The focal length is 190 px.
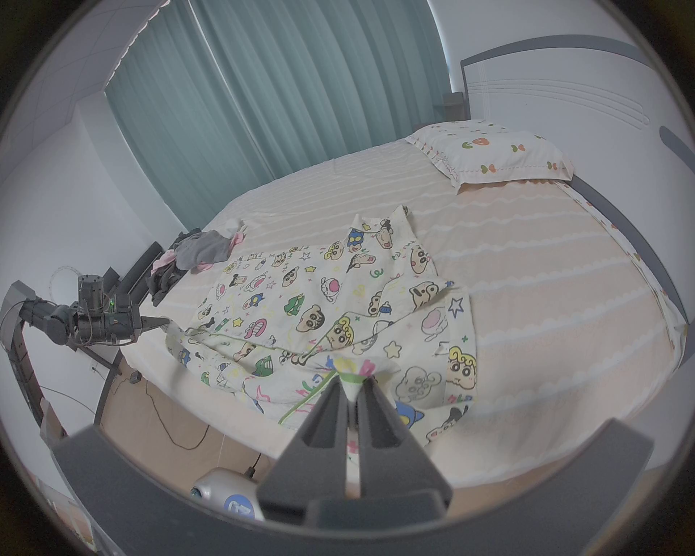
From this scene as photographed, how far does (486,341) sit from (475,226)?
0.234 m

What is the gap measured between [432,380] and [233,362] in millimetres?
287

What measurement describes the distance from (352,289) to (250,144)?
1797mm

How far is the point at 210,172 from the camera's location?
4.921ft

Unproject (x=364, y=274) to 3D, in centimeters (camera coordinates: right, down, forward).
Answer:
(2.9, -0.6, 31.0)

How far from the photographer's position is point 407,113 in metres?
1.117

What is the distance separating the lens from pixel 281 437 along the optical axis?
188 millimetres

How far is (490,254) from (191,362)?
0.590 metres

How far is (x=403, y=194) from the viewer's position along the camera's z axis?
1.579 ft

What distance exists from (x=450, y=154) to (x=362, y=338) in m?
0.556

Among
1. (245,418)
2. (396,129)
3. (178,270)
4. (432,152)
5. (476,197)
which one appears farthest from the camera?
(396,129)

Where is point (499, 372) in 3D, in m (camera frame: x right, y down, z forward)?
(0.171, 0.106, 0.160)

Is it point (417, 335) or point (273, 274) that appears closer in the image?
point (417, 335)

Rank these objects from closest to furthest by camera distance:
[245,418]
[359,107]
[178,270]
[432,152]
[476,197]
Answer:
1. [245,418]
2. [476,197]
3. [432,152]
4. [178,270]
5. [359,107]

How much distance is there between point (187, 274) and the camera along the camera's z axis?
680 mm

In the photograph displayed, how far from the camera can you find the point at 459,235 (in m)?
0.314

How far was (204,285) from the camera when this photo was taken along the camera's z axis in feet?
1.747

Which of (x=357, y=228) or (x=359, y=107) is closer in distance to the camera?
(x=357, y=228)

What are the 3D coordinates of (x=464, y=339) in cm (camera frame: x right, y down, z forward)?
(13.4, 7.0, 18.6)

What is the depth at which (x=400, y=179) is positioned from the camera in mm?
556

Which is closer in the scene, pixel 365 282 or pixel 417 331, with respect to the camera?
pixel 417 331

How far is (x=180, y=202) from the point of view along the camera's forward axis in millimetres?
1739
